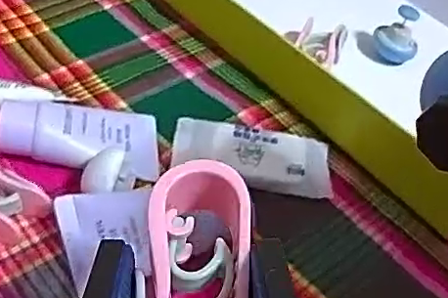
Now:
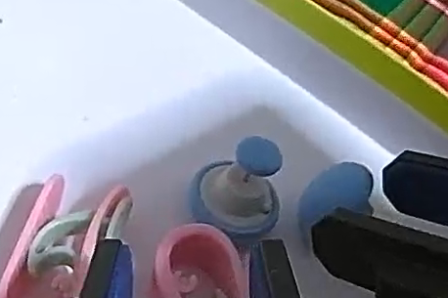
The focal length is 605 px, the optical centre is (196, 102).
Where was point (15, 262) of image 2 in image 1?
[299, 43]
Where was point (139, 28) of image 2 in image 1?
out of view
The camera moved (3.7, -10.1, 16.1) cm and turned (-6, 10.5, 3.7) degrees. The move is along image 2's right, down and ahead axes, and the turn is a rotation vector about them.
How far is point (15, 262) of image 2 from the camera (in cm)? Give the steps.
Match in image 1: (299, 43)
Lens distortion: too large to triangulate
Depth ~ 13.8 cm
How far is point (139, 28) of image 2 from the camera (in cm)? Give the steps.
Match in image 1: out of view, so can't triangulate
Depth ~ 23.5 cm
